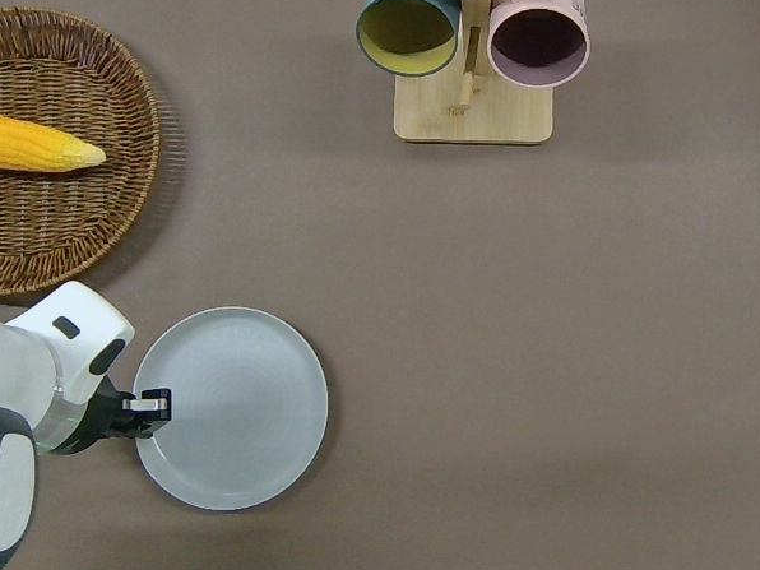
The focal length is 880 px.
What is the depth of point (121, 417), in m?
0.726
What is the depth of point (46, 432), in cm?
62.0
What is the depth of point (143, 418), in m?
0.781
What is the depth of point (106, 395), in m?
0.694
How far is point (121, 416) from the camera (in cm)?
72.0
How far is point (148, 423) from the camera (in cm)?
76.8
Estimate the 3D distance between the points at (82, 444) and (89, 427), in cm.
2.0
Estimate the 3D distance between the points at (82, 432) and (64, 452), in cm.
2.8
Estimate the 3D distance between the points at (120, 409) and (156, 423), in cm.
5.5
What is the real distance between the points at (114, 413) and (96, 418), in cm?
2.6
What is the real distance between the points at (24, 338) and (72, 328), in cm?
4.0
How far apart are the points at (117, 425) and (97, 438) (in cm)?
4.9
